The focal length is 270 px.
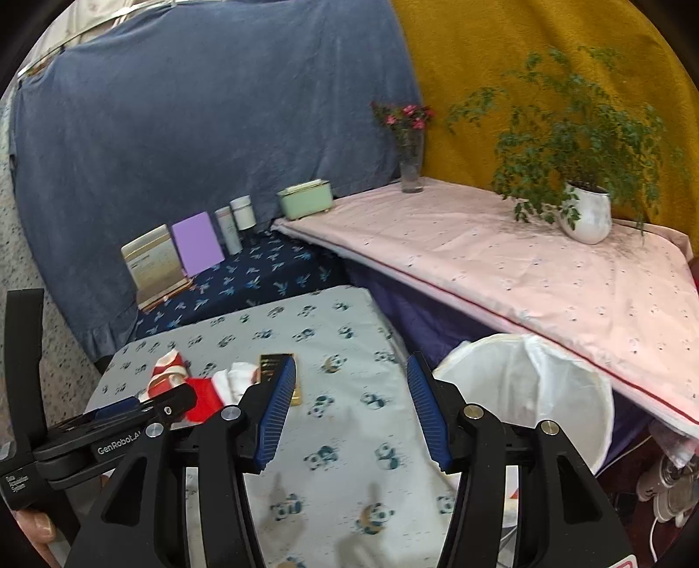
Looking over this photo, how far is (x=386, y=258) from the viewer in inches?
22.09

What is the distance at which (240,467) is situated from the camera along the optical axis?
2.39 inches

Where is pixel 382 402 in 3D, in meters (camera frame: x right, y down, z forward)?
(0.037, 0.132, 0.309)

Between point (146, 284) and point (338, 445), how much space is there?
965 millimetres

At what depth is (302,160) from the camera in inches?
40.17

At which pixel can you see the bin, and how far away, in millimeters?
[529, 393], 335 millimeters

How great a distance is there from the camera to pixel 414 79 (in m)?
0.840

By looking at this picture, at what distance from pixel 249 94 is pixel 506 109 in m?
0.944

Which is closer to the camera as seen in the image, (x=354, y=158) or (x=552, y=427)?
(x=552, y=427)

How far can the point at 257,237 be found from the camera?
42.71 inches

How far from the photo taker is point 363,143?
3.587ft

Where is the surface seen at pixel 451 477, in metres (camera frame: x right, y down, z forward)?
(0.094, 0.173, 0.199)

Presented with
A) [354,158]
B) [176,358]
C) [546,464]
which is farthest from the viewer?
[354,158]

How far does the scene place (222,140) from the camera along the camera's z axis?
823 mm

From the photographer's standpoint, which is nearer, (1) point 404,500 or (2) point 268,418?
(2) point 268,418

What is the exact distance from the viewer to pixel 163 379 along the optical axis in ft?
1.127

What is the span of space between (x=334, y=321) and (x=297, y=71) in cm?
103.5

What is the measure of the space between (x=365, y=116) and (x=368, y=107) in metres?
0.045
